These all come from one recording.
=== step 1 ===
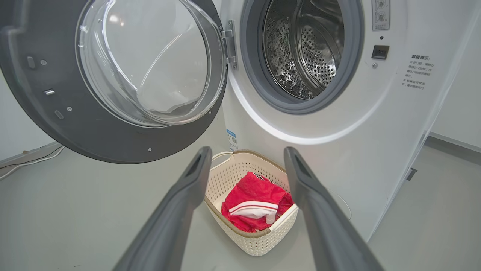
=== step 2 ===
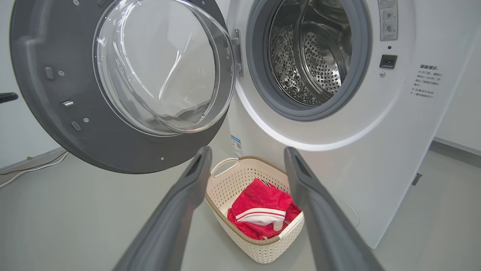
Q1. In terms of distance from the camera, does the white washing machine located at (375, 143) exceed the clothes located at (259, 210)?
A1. Nope

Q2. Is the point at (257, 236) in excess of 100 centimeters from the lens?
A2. Nope

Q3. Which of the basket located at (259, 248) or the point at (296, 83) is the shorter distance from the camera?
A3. The nearer one is the basket located at (259, 248).

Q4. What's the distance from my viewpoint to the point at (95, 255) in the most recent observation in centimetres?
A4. Somewhere near 51.1 centimeters.

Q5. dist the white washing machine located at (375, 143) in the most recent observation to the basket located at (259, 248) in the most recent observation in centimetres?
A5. Just about 30.3 centimeters.

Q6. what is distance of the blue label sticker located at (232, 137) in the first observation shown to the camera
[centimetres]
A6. Somewhere near 67.4 centimeters.

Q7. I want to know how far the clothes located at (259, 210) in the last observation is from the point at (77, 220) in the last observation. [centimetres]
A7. Roughly 64.3 centimeters in a straight line.

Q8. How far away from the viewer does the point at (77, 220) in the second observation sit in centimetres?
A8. It's 62.6 centimeters away.

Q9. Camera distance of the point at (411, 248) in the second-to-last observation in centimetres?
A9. 44.3 centimeters from the camera.

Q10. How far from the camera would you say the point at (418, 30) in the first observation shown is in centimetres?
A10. About 23.0 centimeters.

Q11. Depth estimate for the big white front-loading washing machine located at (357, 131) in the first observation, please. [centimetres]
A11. The camera is 34.5 centimeters from the big white front-loading washing machine located at (357, 131) in the first observation.

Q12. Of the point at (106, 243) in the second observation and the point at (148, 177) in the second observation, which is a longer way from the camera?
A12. The point at (148, 177) in the second observation is the more distant one.

